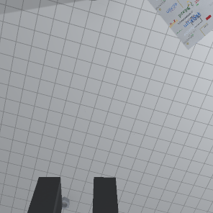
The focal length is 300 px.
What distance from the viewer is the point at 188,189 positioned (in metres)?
0.575

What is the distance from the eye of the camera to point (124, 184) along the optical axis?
0.569 meters

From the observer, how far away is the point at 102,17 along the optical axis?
18.11 inches

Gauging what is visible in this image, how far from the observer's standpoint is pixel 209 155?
1.803ft

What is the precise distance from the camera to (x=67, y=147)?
1.767ft

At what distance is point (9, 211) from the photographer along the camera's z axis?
0.587 m

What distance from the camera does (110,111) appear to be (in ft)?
1.691
